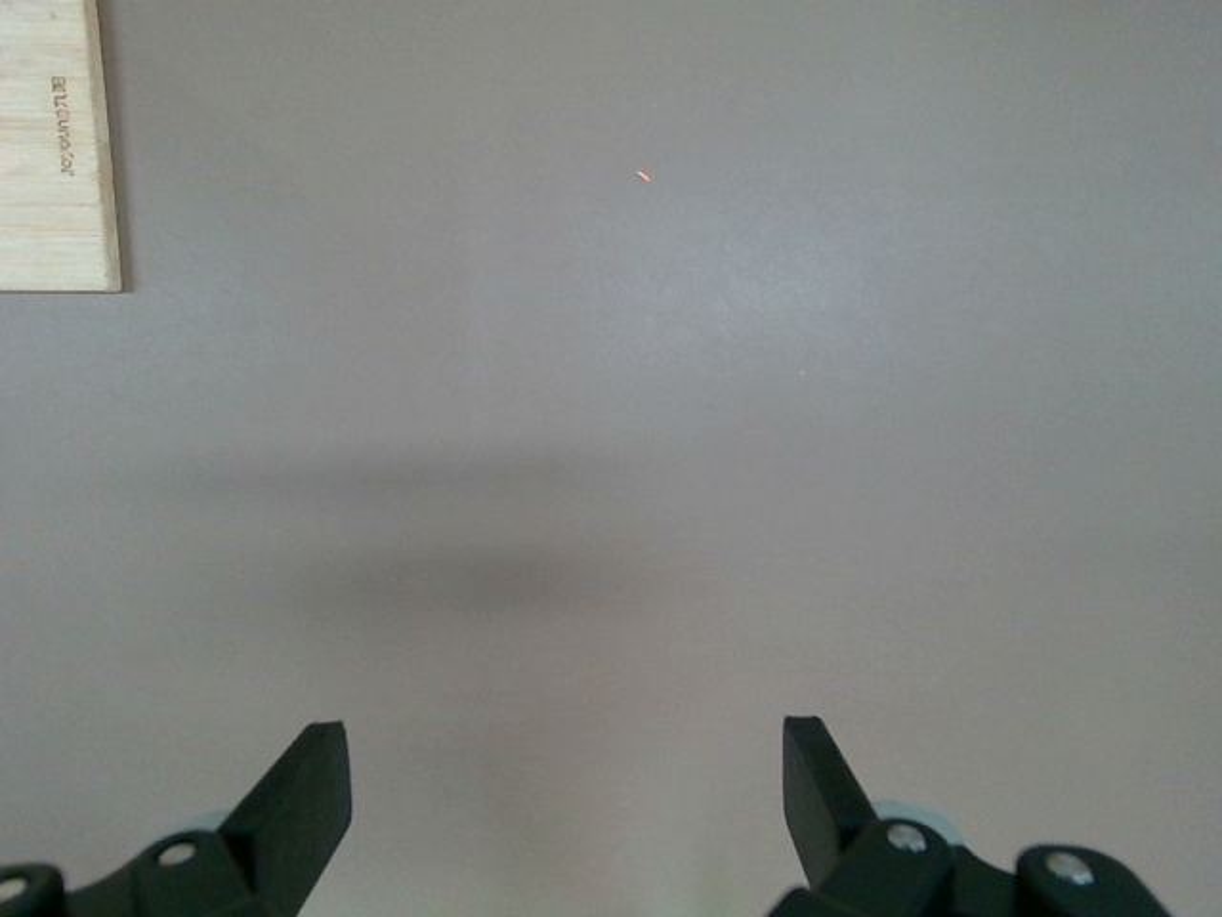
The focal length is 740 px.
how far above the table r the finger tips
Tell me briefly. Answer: I'd estimate 43 cm.
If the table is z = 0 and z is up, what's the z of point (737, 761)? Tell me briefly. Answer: Its height is 0 cm.
